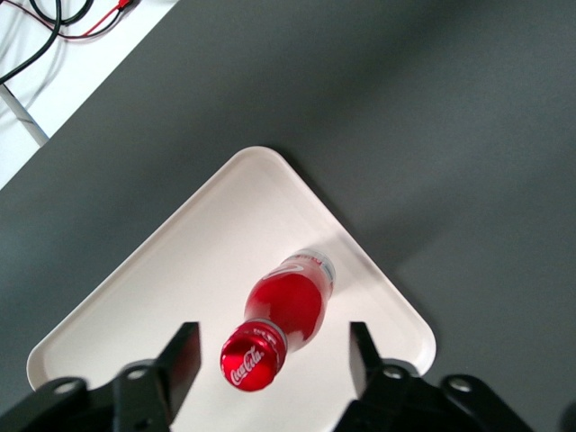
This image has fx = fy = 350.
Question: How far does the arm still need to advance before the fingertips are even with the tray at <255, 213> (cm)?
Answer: 18.7 cm

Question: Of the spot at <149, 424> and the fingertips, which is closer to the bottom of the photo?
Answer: the spot at <149, 424>

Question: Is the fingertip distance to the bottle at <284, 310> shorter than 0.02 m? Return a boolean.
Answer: false

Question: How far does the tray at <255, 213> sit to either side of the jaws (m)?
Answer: left by 0.027 m

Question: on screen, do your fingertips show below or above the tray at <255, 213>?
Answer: below

